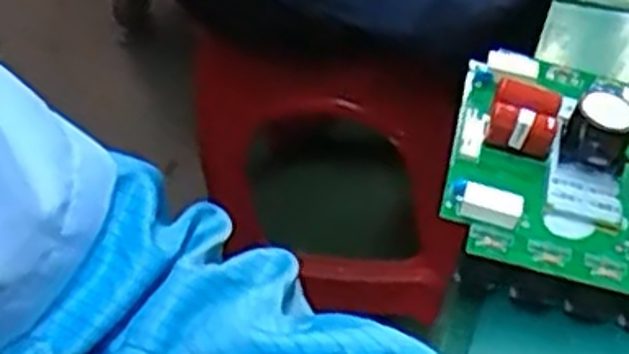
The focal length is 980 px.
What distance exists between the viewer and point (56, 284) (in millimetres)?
366

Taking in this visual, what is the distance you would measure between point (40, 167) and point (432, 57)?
1.569 ft

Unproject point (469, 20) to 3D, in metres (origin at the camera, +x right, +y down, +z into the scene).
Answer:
(0.125, -0.127, 0.778)

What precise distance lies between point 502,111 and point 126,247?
0.154m

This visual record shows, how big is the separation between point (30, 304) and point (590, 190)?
211 mm

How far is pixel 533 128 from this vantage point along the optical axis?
378mm

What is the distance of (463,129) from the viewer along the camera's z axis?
388mm

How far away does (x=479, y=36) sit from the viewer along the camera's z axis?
2.537ft

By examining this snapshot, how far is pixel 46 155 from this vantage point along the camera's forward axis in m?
0.362

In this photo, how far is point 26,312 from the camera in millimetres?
364

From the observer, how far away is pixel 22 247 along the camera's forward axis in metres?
0.345

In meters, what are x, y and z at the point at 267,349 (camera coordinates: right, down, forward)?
(-0.015, 0.057, 0.330)

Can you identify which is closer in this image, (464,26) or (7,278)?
(7,278)

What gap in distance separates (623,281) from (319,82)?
60.7cm

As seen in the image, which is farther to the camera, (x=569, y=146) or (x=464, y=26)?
(x=464, y=26)

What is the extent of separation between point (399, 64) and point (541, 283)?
1.526ft

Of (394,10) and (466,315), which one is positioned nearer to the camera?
(466,315)

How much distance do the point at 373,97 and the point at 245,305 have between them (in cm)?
58.4

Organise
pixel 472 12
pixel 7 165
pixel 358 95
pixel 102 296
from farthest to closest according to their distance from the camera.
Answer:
pixel 358 95 → pixel 472 12 → pixel 102 296 → pixel 7 165

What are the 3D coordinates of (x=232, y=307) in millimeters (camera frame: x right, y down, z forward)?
(-27, 44, 339)

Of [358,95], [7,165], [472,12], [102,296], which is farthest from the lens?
[358,95]

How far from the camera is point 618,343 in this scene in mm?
376

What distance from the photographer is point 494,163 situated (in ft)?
1.271
